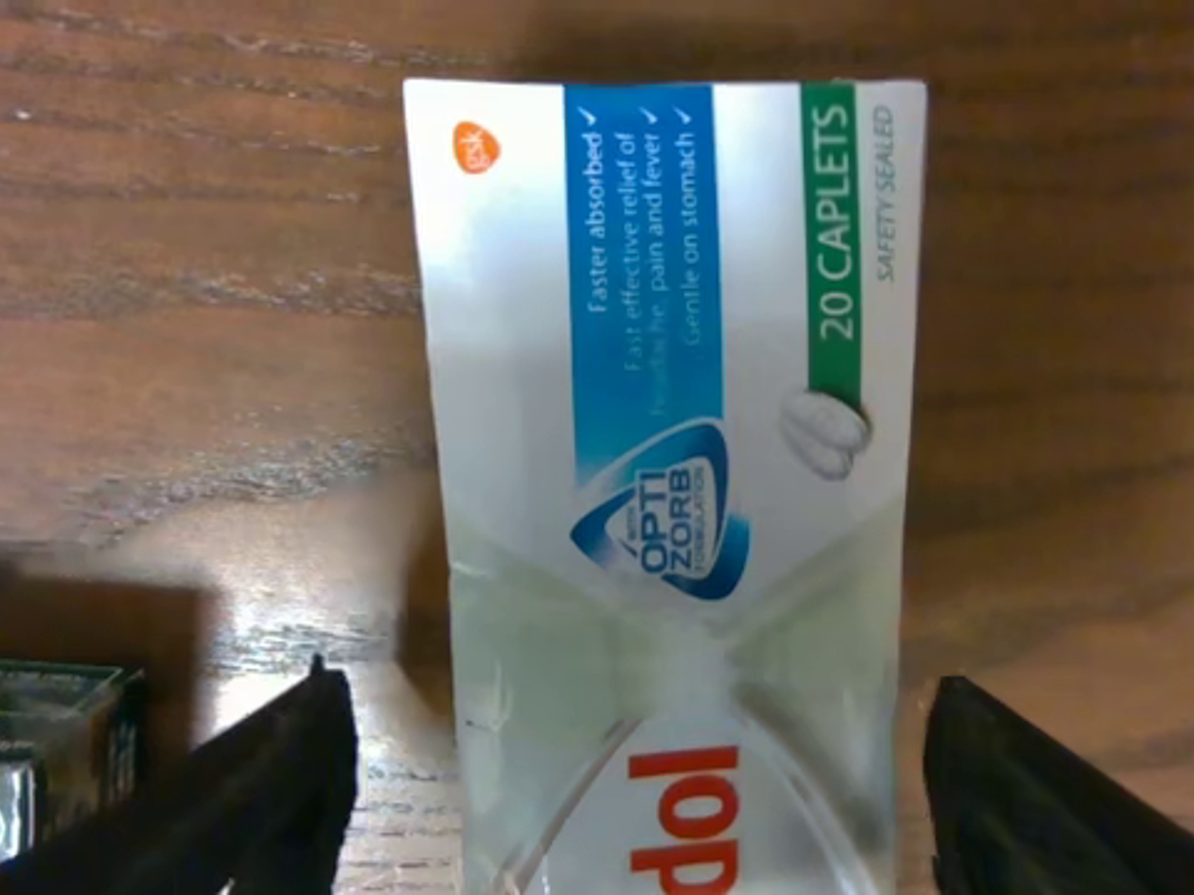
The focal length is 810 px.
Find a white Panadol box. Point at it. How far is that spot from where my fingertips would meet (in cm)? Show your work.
Where the fingertips would meet: pixel (638, 740), depth ≈ 9.5 cm
White Panadol box: pixel (665, 227), depth ≈ 7.2 cm
Forward = object depth - fingertip depth = 7.2 - 9.5 = -2.3 cm
Right of the fingertips ≈ 0.2 cm
Down from the fingertips ≈ -5.4 cm
Total distance = sqrt(forward^2 + right^2 + down^2) = sqrt((-2.3)^2 + 0.2^2 + (-5.4)^2) = 5.9 cm
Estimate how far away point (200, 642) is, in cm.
10.8
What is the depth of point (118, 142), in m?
0.10
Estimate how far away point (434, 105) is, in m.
0.07
